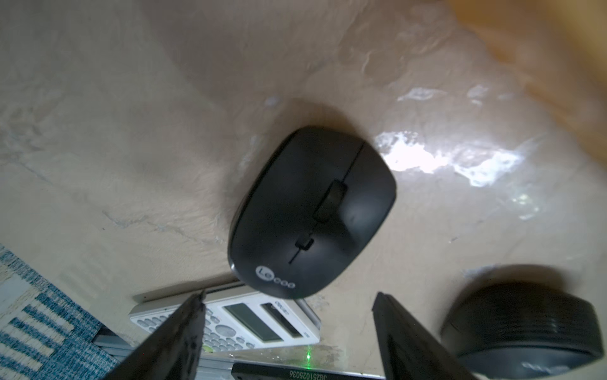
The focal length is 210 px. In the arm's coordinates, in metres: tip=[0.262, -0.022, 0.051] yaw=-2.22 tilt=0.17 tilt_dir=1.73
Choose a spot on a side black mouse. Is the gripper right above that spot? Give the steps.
Side black mouse: pixel (315, 207)
Where the gripper would land: (298, 281)
Offset right in the image ≈ 0.006 m
Offset up in the image ≈ 0.040 m
Image right, in the arm's axes = (cos(yaw), sin(yaw)) = (cos(-2.22), sin(-2.22)) = (-0.605, -0.797)
Image up, in the arm's axes = (-sin(yaw), cos(yaw)) = (0.797, -0.605)
Move = offset right · image right + offset up · image up = 0.006 · (-0.605, -0.797) + 0.040 · (0.797, -0.605) = (0.028, -0.029) m
Target = tip + move = (0.262, -0.022) + (0.028, -0.029) = (0.290, -0.051) m
Distance to move = √(0.028² + (-0.029)²) = 0.040 m
Lined up (within 0.02 m)? 0.040 ≥ 0.02, so no
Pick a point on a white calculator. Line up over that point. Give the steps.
White calculator: pixel (251, 319)
Where the gripper would land: (298, 281)
Offset right in the image ≈ -0.037 m
Offset up in the image ≈ -0.080 m
Image right, in the arm's axes = (cos(yaw), sin(yaw)) = (cos(-2.22), sin(-2.22)) = (-0.605, -0.797)
Image up, in the arm's axes = (-sin(yaw), cos(yaw)) = (0.797, -0.605)
Move = offset right · image right + offset up · image up = -0.037 · (-0.605, -0.797) + (-0.080) · (0.797, -0.605) = (-0.041, 0.078) m
Target = tip + move = (0.262, -0.022) + (-0.041, 0.078) = (0.221, 0.056) m
Distance to move = √((-0.041)² + 0.078²) = 0.088 m
Lined up to begin with (within 0.02 m)? 0.088 ≥ 0.02, so no
